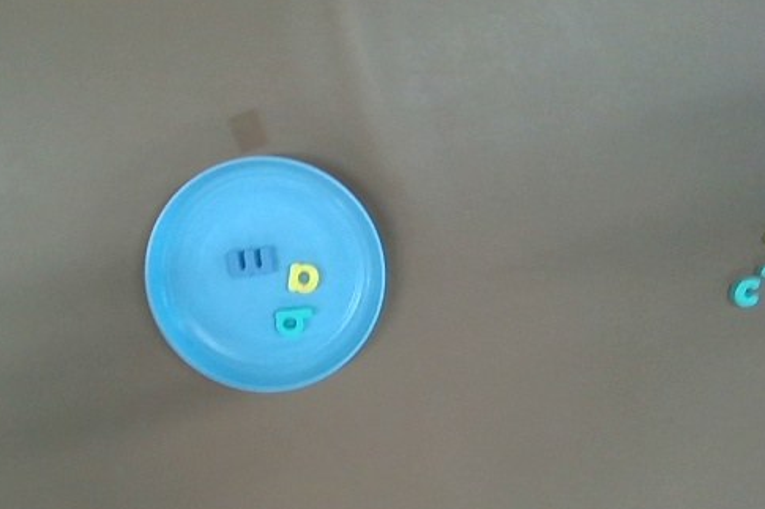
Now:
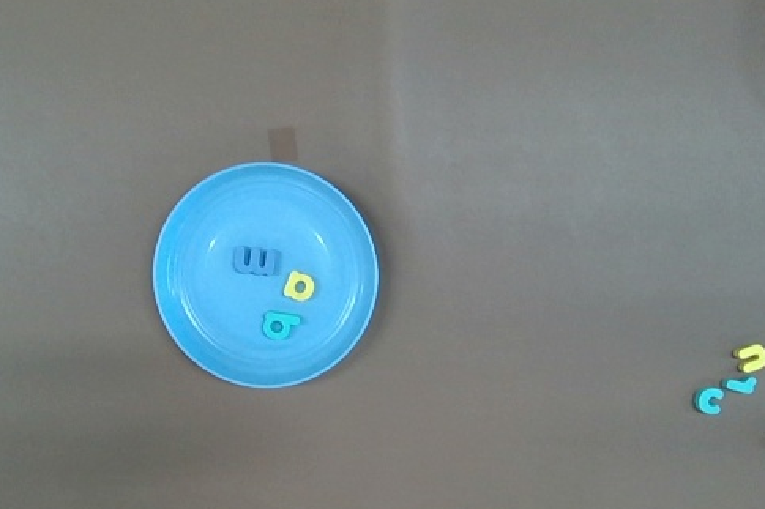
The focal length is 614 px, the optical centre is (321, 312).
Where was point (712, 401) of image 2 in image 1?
[748, 292]
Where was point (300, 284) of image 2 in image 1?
[303, 275]
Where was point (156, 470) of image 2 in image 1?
[205, 485]
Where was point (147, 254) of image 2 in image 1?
[137, 280]
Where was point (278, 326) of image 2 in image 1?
[291, 323]
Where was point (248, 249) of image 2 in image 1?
[241, 252]
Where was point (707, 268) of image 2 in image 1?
[726, 156]
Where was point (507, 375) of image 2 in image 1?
[534, 315]
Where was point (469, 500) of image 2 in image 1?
[518, 443]
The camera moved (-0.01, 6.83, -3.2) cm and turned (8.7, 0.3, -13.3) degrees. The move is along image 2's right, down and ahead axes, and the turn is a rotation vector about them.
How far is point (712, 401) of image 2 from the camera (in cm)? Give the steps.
Same point in image 1: (748, 292)
Lens distortion: small
With the camera's turn undone = (748, 292) rotated by (-8.7, -0.3, 13.3) degrees = (733, 485)
Parallax in y = 485 - 401 = 84 px
Pixels from centre = 485 - 312 = 173 px
Depth = (focal length · move down - pixels from centre · move ahead) / parallax = (614 · 6.83 - 173 · (-3.2)) / 84 = (4193.62 - (-553.6)) / 84 = 4747.22 / 84 = 56.5 cm
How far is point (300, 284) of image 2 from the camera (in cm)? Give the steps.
Same point in image 1: (303, 275)
Lens distortion: small
With the camera's turn undone = (303, 275) rotated by (-8.7, -0.3, 13.3) degrees = (298, 364)
Parallax in y = 364 - 284 = 80 px
Pixels from centre = 364 - 312 = 52 px
Depth = (focal length · move down - pixels from centre · move ahead) / parallax = (614 · 6.83 - 52 · (-3.2)) / 80 = (4193.62 - (-166.4)) / 80 = 4360.02 / 80 = 54.5 cm
